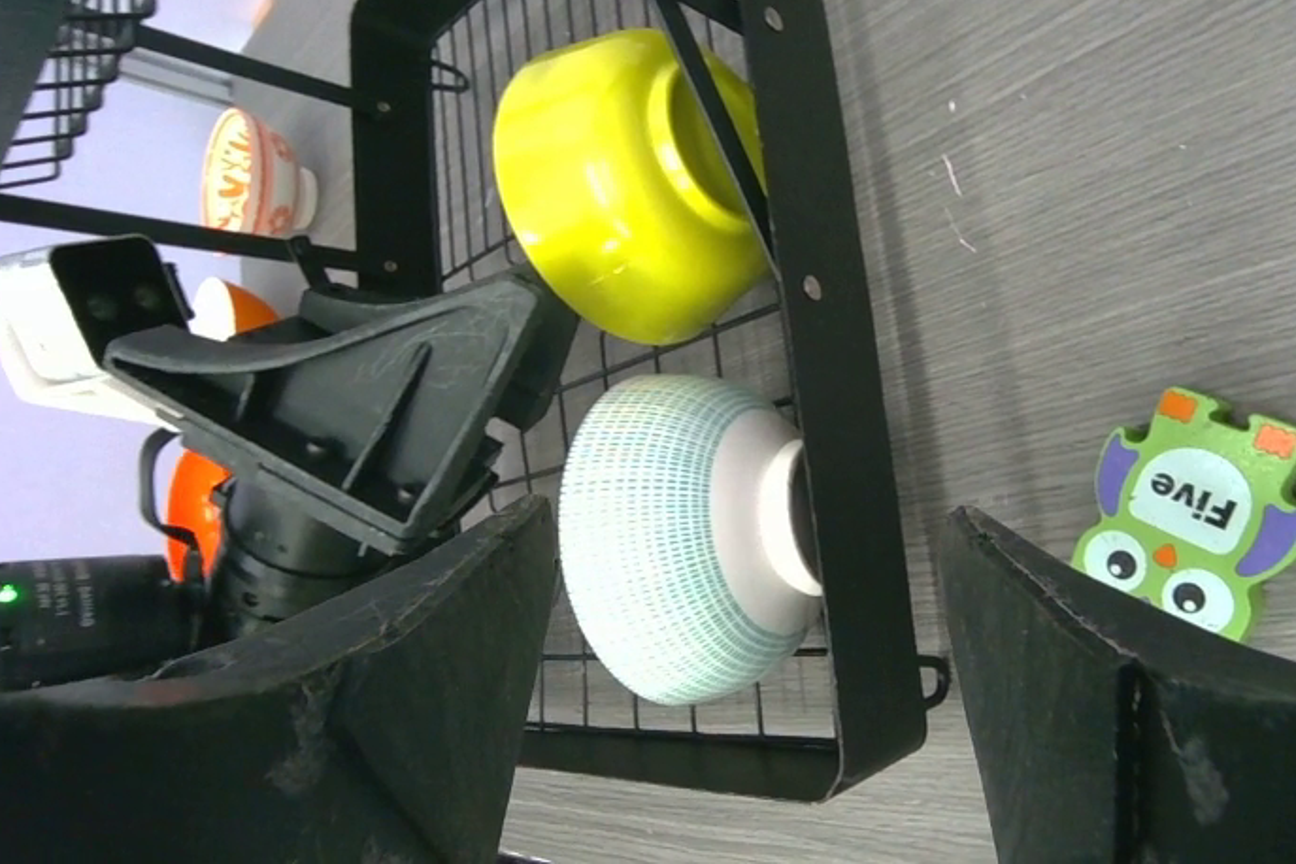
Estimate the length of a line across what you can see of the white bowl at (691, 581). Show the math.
Real size ≈ 9.8 cm
Edges: (664, 375), (707, 699)
Apparent size = √((707 − 664)² + (699 − 375)²) = 327 px
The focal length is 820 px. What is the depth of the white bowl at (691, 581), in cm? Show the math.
Depth = focal length × real size ÷ apparent size = 820 × 9.8 ÷ 327 = 24.6 cm
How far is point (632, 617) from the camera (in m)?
0.225
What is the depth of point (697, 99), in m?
0.253
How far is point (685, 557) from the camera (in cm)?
22.5
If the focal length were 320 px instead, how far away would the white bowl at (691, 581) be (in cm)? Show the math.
Depth = focal length × real size ÷ apparent size = 320 × 9.8 ÷ 327 = 9.6 cm
